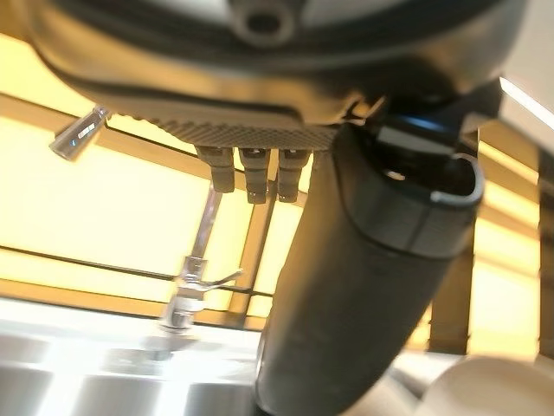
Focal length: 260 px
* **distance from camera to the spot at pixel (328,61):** 0.044 m
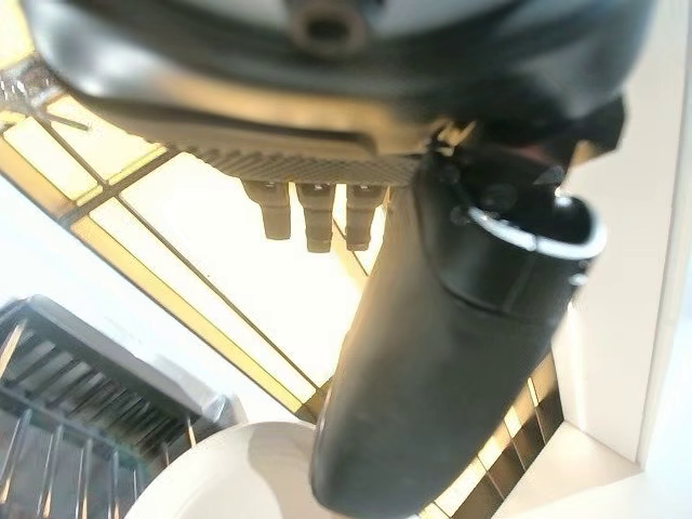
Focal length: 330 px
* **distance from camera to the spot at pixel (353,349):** 0.070 m
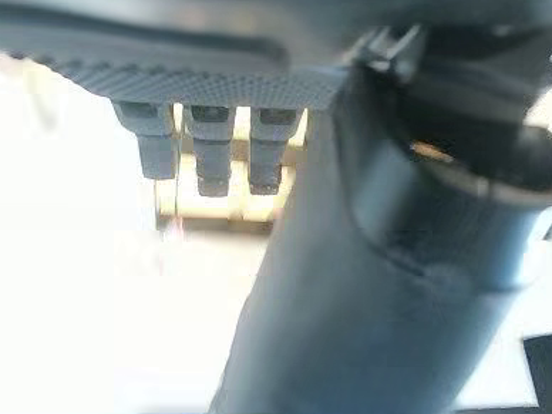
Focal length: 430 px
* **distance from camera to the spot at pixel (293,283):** 0.066 m
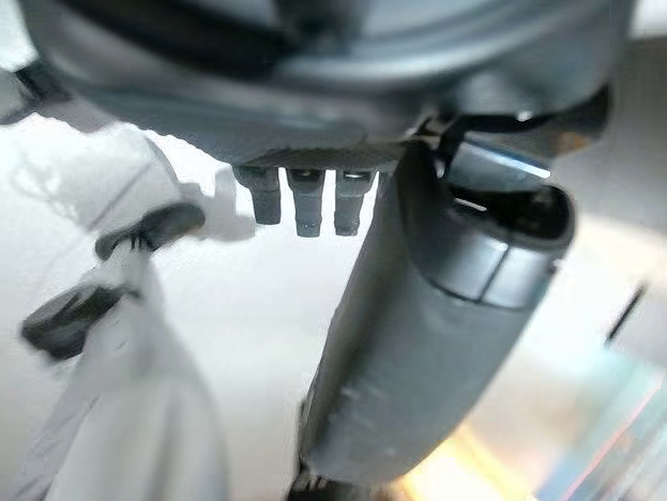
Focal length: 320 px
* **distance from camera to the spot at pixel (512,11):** 0.040 m
